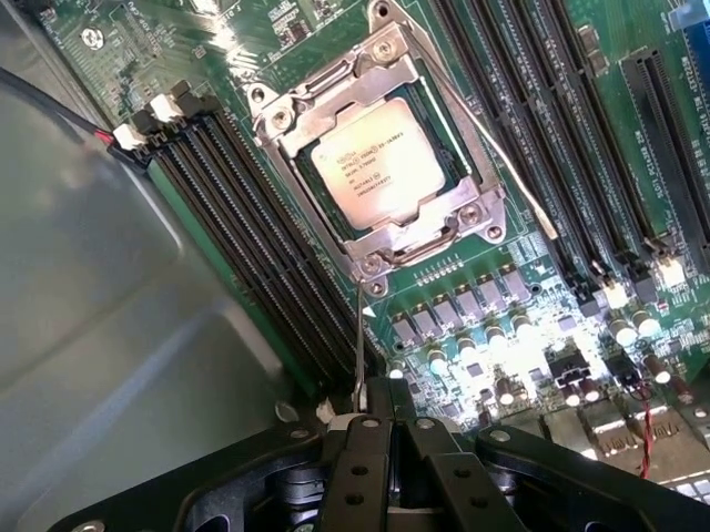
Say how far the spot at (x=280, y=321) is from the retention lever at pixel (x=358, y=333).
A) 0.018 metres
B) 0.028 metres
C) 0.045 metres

C

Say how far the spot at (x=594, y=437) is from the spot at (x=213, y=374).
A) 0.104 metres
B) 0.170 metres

B

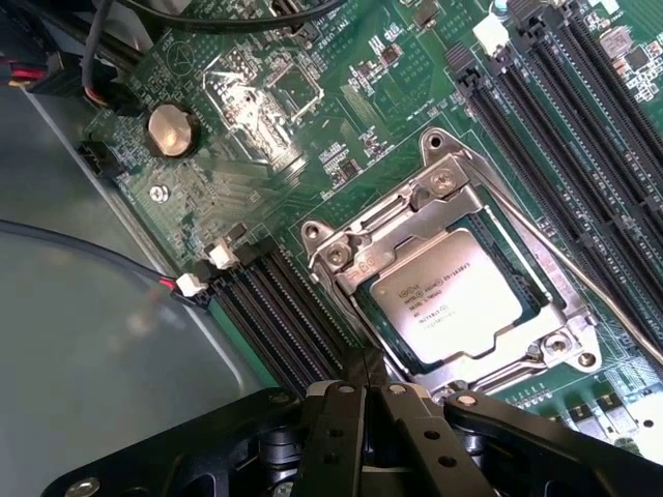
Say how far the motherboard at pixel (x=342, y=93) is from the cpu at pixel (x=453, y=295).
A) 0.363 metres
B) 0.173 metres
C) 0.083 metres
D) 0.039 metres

C

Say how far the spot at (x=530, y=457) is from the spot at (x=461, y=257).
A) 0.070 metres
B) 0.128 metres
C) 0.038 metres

A

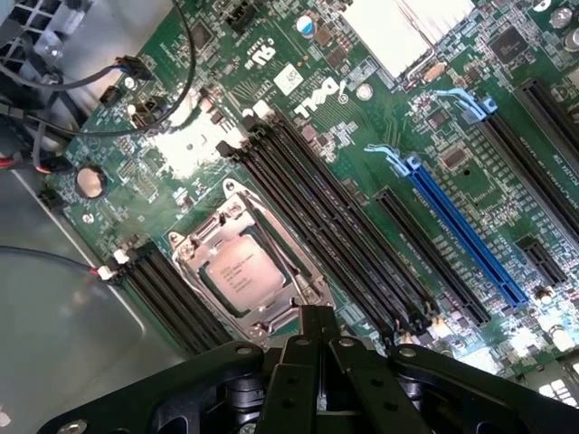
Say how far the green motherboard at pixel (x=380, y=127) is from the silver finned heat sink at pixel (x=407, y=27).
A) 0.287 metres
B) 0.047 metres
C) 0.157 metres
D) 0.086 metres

B

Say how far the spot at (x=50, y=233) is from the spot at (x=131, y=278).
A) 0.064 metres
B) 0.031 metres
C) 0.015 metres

A

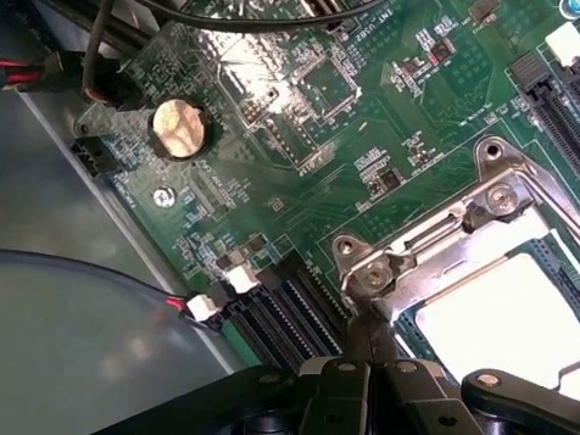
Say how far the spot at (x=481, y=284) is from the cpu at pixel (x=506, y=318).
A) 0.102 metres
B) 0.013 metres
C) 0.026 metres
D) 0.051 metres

B

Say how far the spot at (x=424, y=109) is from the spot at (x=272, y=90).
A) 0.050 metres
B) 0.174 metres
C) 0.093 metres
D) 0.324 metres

A

